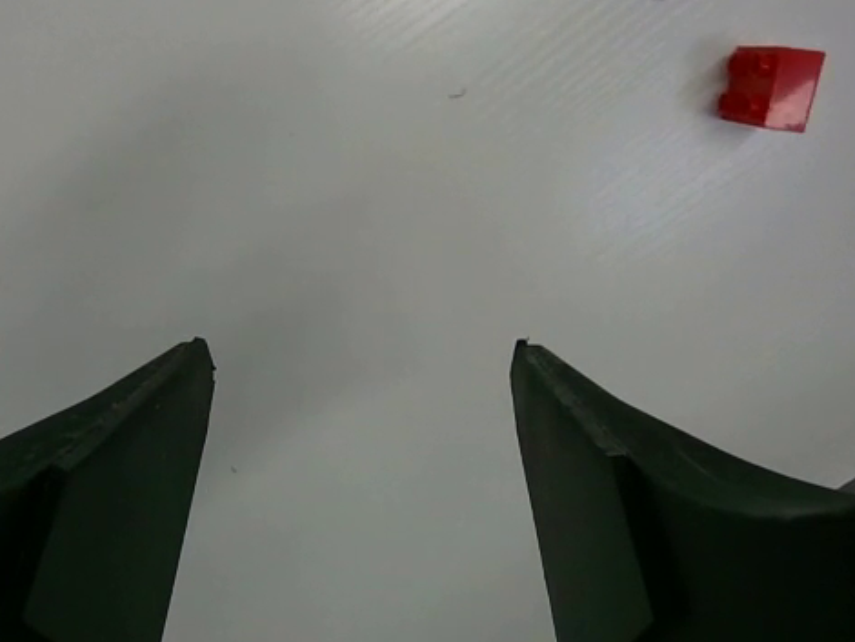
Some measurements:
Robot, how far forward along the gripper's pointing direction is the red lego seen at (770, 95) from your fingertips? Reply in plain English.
Still 14.8 cm.

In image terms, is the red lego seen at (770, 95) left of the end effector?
No.

